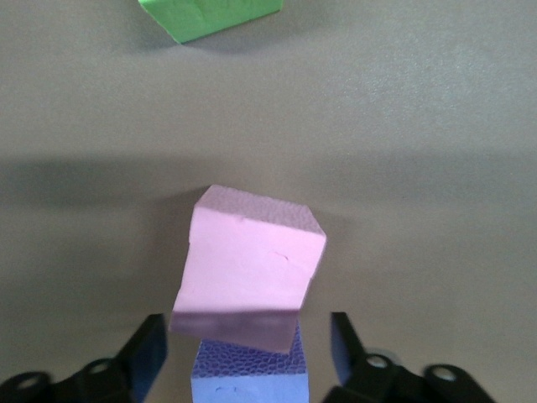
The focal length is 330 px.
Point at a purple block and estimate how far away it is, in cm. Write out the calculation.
Location: (248, 373)
Edge pixels: (195, 363), (305, 363)
Size in the image = 305 - 195 = 110 px
True size ~ 4.9 cm
Depth = focal length * true size / size in the image = 330 * 4.9 / 110 = 14.7 cm
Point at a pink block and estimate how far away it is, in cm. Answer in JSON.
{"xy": [250, 267], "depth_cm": 13.3}
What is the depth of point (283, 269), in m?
0.133
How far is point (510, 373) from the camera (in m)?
0.227
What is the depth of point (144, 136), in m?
0.187
